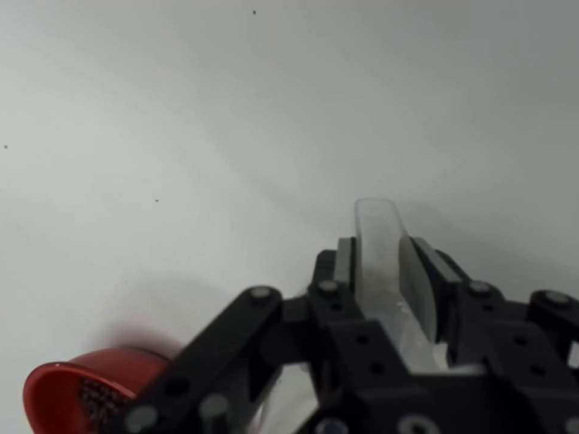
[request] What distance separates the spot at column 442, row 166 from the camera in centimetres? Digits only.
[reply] 19
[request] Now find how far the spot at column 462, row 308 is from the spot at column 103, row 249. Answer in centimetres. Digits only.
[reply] 26
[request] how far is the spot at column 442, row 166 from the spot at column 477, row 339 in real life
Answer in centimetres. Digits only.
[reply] 10
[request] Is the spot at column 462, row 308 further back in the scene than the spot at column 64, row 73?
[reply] Nope
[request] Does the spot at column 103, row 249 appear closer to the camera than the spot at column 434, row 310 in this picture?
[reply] Nope
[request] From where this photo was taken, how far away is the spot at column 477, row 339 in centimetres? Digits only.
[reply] 11
